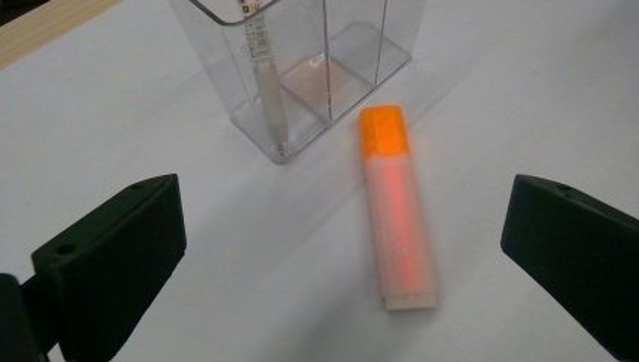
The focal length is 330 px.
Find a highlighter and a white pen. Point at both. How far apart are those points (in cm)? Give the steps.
Highlighter: at (398, 219), depth ~ 16.6 cm
White pen: at (269, 91), depth ~ 14.7 cm
Gap in the image plane ~ 8.7 cm
Depth gap = 16.6 - 14.7 = 1.9 cm
Total distance = sqrt(gap in the image plane**2 + depth gap**2) = sqrt(8.7**2 + 1.9**2) = 8.9 cm
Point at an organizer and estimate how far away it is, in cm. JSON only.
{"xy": [302, 68], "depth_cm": 15.1}
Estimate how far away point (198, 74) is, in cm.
24.2
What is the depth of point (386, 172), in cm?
17.8
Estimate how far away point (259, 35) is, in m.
0.120
